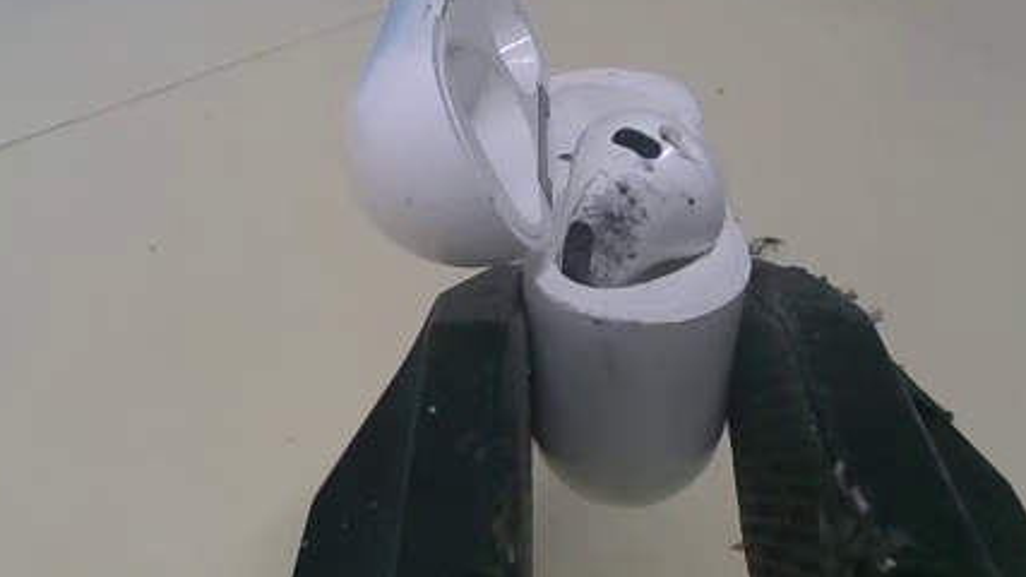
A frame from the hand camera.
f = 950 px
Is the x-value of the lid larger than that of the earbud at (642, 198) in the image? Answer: no
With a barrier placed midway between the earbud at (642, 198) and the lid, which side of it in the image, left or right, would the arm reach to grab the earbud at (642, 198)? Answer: right
